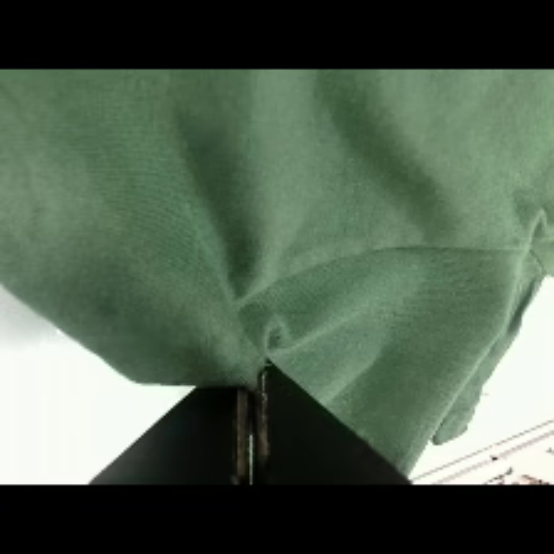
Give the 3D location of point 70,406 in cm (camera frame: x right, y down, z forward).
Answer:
(-5.1, 3.3, 16.2)

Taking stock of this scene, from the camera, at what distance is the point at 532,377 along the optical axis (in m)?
0.329

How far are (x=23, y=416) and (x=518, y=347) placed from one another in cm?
23.6

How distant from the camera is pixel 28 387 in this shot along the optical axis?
151mm

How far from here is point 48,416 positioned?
0.161 m

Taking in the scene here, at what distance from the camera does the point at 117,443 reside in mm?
182

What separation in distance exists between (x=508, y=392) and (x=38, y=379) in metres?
0.260

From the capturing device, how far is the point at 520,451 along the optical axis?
357mm

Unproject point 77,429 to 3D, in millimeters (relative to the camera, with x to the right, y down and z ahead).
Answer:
(-51, 41, 169)

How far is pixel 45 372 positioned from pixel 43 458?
34 mm

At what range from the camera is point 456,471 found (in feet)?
1.070

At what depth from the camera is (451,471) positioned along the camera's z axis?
0.324m

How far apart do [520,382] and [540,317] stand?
0.171 feet

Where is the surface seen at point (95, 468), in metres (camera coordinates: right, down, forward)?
(-0.050, 0.056, 0.183)

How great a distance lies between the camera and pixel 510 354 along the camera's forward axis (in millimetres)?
296

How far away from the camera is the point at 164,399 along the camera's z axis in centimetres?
18.0
